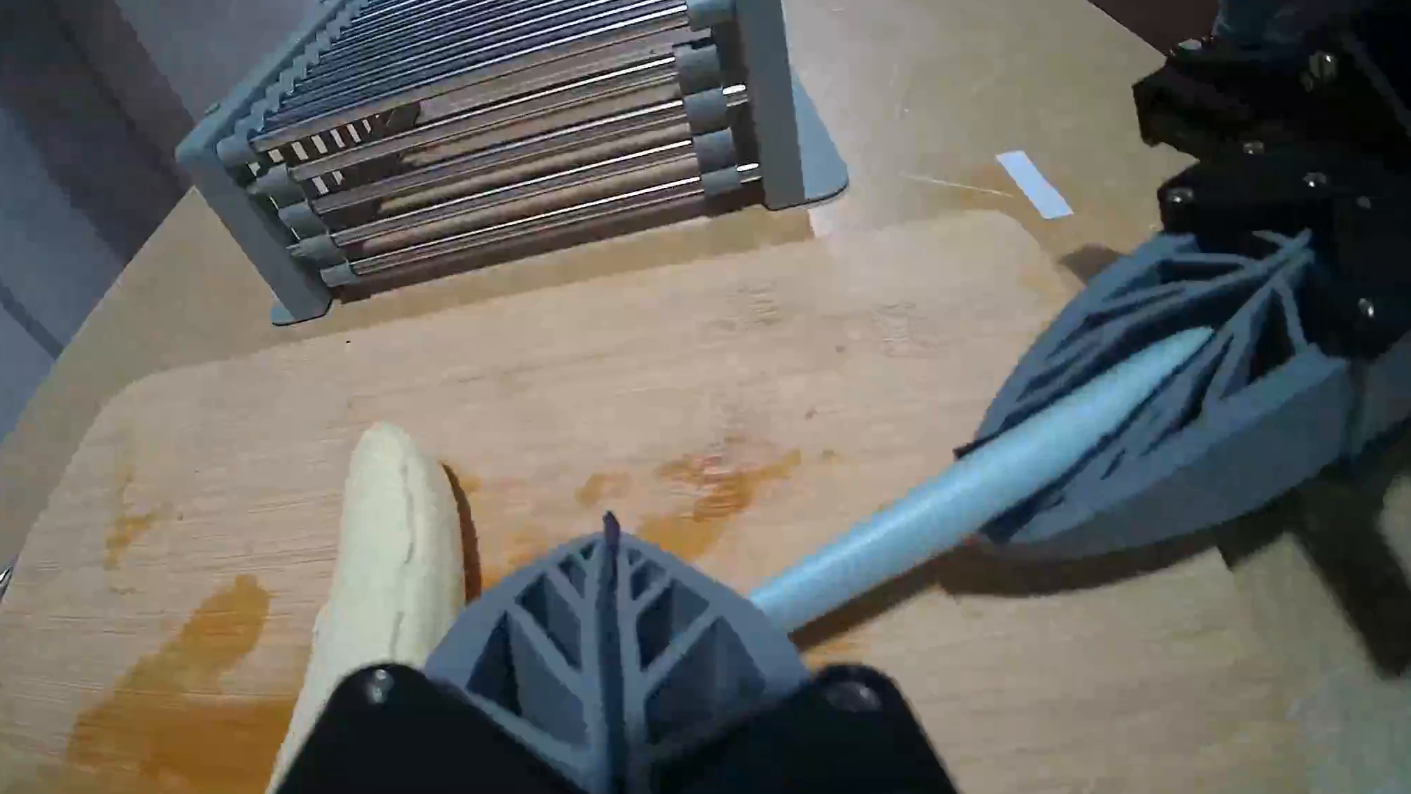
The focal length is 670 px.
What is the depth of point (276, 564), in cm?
18.1
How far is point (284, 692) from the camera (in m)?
0.15
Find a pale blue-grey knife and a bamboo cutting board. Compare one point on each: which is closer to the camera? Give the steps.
Pale blue-grey knife: pixel (914, 525), depth ≈ 10.9 cm
Bamboo cutting board: pixel (722, 371), depth ≈ 18.8 cm
Comparison: 10.9 < 18.8
Answer: pale blue-grey knife
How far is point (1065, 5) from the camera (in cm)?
32.7
